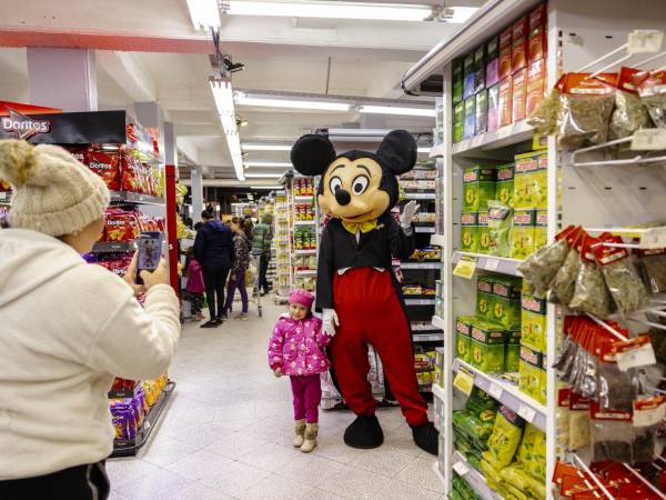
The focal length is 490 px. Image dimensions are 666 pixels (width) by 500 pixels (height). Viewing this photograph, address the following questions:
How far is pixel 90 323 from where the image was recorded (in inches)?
49.0

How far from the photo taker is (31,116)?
3.21m

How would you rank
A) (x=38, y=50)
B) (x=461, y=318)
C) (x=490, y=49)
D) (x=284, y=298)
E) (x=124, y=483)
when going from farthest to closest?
(x=284, y=298) > (x=38, y=50) > (x=124, y=483) > (x=461, y=318) > (x=490, y=49)

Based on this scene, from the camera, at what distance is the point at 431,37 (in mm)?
5223

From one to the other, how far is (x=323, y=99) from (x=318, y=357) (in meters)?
3.76

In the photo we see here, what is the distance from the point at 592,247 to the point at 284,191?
29.4ft

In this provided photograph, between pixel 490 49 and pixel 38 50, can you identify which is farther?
pixel 38 50

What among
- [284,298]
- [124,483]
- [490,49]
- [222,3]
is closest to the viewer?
[490,49]

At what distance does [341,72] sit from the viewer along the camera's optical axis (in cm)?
770

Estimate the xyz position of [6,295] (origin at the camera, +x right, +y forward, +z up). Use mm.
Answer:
(-828, 1241, -114)

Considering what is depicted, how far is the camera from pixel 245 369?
5.39m

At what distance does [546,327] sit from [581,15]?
107cm

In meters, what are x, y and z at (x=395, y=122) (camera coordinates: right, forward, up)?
(1.16, 9.09, 2.36)

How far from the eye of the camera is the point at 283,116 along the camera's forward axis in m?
10.1

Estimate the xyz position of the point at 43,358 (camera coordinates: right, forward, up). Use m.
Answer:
(-0.74, 1.26, -0.28)

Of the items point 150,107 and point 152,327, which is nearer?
point 152,327

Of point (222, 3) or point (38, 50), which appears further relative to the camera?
point (38, 50)

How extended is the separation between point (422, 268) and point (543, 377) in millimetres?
2405

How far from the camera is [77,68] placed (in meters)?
4.79

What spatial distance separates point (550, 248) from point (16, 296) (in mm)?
1462

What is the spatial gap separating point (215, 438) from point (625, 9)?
3476mm

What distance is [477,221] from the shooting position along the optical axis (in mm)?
2355

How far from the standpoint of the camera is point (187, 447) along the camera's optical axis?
11.4 feet
